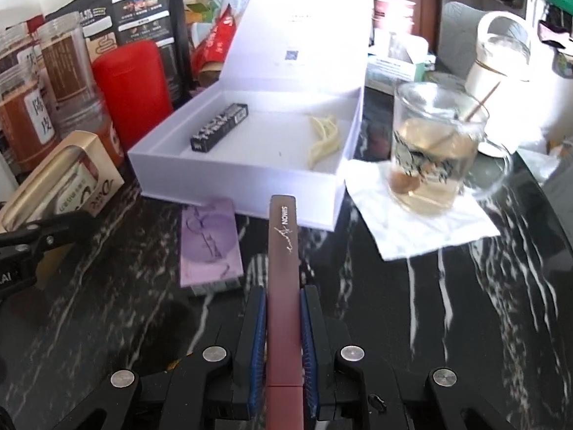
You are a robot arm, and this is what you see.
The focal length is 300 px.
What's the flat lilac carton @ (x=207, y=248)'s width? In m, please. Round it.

About 0.05 m

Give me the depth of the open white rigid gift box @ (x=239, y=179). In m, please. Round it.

About 0.27 m

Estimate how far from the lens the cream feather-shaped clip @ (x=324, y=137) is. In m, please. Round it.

About 0.36 m

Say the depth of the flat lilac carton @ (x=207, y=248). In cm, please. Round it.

About 24 cm

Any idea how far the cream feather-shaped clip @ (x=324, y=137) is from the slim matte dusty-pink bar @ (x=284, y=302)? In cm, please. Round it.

About 28 cm

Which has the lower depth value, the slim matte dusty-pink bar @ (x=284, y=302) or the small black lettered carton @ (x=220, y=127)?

The slim matte dusty-pink bar

